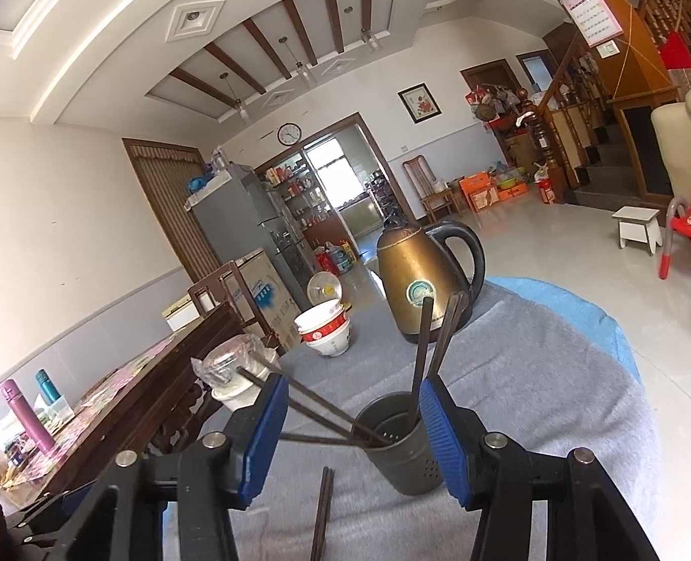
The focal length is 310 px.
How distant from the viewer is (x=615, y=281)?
3.867 feet

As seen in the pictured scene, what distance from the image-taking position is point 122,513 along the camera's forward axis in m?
0.044

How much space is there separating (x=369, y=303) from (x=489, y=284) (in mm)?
2185

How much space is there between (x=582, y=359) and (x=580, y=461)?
346 mm

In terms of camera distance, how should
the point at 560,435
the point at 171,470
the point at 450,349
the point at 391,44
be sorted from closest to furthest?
the point at 171,470 < the point at 560,435 < the point at 450,349 < the point at 391,44

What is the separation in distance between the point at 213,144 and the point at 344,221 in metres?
2.419

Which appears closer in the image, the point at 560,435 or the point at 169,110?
the point at 560,435

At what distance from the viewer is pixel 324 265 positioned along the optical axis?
4.332 meters

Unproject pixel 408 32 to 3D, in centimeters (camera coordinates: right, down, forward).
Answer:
(85.9, -350.8, 330.2)

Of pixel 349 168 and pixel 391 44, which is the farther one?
pixel 349 168

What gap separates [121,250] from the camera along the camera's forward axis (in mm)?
1847

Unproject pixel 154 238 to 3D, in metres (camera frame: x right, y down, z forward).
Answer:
(-1.612, -0.374, 2.275)

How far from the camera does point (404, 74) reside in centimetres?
399.1

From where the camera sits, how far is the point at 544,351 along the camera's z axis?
37.1 cm

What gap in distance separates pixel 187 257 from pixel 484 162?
4.293 meters

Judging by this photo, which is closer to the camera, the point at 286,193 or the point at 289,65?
the point at 289,65

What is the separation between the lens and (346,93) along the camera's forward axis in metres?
4.131

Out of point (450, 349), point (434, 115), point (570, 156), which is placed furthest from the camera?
point (434, 115)

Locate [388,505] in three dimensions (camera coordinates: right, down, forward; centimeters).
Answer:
(4.8, 25.1, 28.2)

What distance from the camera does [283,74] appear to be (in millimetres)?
3284

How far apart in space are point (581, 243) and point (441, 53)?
3.958m

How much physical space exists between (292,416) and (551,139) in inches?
126.16

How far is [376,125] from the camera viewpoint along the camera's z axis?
428.0 centimetres
